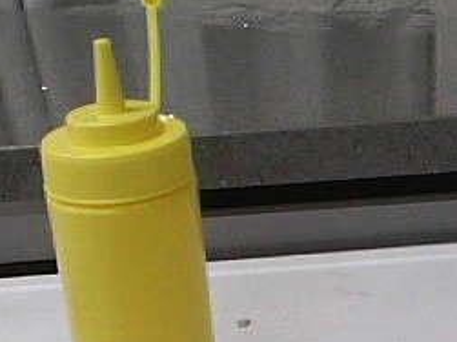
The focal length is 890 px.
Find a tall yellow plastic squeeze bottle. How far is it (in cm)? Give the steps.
Pixel: (117, 164)
Edges: (56, 255), (202, 235)
Size in pixels = sqrt((202 - 56)^2 + (255 - 235)^2) = 147 px
Actual size ≈ 5.9 cm
Distance from the camera = focal length * actual size / size in pixels = 890 * 5.9 / 147 = 35.7 cm
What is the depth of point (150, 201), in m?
0.339
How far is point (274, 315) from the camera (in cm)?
53.3
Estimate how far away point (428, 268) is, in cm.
57.1
